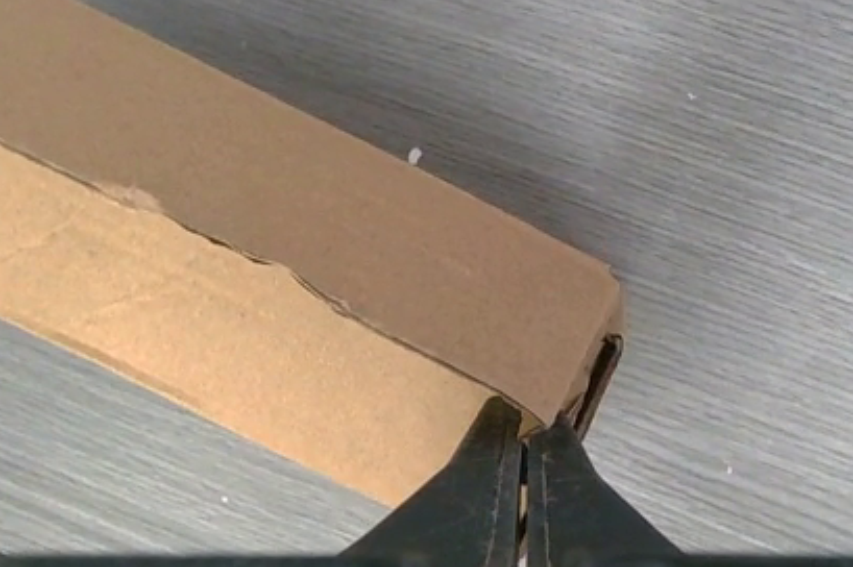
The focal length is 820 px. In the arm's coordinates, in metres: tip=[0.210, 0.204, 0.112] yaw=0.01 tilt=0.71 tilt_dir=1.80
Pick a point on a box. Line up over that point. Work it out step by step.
Box: pixel (74, 178)
Going straight down, the gripper lands at: (589, 324)
Offset right in the image: about -0.084 m
Offset up in the image: about 0.044 m
Image right, in the arm's axes = (cos(yaw), sin(yaw)) = (cos(0.01), sin(0.01)) = (1.000, 0.010)
Image up, in the arm's axes = (-sin(yaw), cos(yaw)) = (-0.010, 1.000)
Move = offset right * image right + offset up * image up = -0.084 * (1.000, 0.010) + 0.044 * (-0.010, 1.000) = (-0.084, 0.043) m
Target = tip + move = (0.210, 0.204) + (-0.084, 0.043) = (0.126, 0.247) m
Length of the move = sqrt((-0.084)^2 + 0.043^2) = 0.094 m
Lined up to begin with (within 0.02 m)? 0.094 >= 0.02, so no
